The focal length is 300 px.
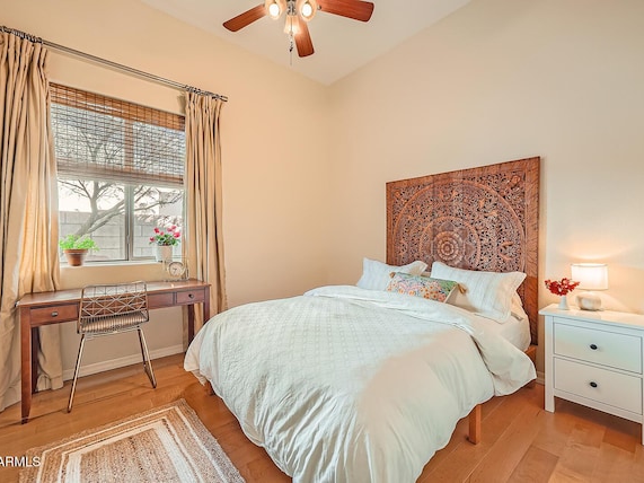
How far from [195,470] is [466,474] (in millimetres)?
1287

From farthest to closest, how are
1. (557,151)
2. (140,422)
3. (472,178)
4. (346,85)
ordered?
(346,85) → (472,178) → (557,151) → (140,422)

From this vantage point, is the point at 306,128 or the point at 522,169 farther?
the point at 306,128

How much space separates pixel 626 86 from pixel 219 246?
3.29 metres

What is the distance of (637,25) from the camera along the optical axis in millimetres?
1875

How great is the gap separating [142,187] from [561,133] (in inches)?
136

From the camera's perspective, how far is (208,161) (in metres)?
2.86

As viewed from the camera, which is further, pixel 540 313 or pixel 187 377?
pixel 187 377

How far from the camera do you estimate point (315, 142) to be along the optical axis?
154 inches

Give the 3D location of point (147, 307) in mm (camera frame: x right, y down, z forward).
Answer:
(-1295, 487, 2198)

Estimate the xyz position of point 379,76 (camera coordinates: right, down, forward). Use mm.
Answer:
(648, -1872, 3370)

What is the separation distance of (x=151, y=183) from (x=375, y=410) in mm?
2696

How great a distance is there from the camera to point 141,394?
84.5 inches

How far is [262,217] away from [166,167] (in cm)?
107

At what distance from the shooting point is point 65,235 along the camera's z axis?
2397mm

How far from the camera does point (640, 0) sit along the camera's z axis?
1869 mm

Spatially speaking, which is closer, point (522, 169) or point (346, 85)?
point (522, 169)

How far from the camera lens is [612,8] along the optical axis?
6.42ft

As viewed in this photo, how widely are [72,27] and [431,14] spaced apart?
299 cm

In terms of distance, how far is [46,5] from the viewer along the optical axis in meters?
2.20

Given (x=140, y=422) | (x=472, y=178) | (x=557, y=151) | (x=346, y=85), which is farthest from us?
(x=346, y=85)

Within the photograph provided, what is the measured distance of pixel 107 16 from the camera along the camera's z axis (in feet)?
8.00

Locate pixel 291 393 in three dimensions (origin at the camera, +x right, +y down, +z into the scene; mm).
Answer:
(-126, 625, 1227)
